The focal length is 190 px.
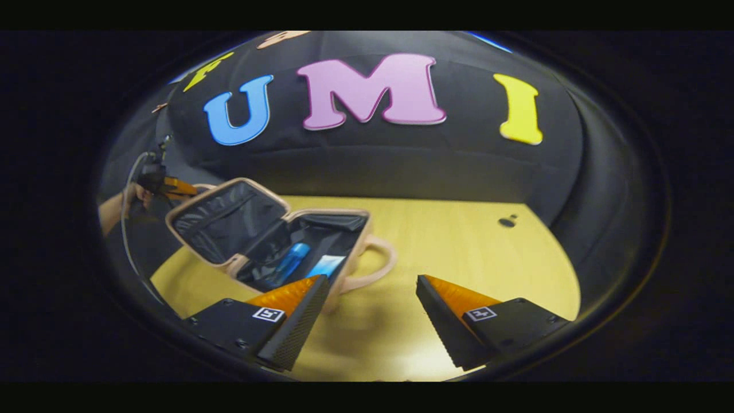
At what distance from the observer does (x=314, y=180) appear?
1.885 ft

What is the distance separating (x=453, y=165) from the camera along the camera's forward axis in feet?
1.513

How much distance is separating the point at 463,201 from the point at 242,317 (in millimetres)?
628

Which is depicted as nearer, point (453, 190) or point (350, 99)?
point (350, 99)

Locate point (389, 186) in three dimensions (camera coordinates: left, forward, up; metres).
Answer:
(-0.066, 0.552, 0.087)

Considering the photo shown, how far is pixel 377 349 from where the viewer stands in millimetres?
198

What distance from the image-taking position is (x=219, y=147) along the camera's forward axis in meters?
0.488

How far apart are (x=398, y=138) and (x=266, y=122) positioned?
1.301 feet

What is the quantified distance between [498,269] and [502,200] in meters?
0.340

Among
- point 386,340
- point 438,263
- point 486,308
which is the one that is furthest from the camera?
point 438,263

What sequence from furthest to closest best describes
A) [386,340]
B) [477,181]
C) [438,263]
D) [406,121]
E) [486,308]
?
[477,181] > [406,121] > [438,263] > [386,340] > [486,308]

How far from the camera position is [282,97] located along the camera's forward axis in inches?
14.76

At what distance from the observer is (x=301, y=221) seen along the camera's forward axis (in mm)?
481

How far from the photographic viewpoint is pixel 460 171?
0.471 m

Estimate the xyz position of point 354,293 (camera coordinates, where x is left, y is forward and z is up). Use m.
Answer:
(0.023, 0.297, -0.169)

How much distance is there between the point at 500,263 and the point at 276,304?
0.427m

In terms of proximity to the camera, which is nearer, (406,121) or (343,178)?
(406,121)

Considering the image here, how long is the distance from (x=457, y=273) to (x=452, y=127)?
395mm

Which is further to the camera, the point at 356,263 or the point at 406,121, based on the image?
the point at 406,121

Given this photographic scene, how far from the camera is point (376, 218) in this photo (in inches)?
20.00

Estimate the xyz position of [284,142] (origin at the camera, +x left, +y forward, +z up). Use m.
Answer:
(0.251, 0.474, 0.236)

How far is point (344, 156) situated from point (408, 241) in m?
0.311

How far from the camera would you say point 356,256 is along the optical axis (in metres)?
0.323
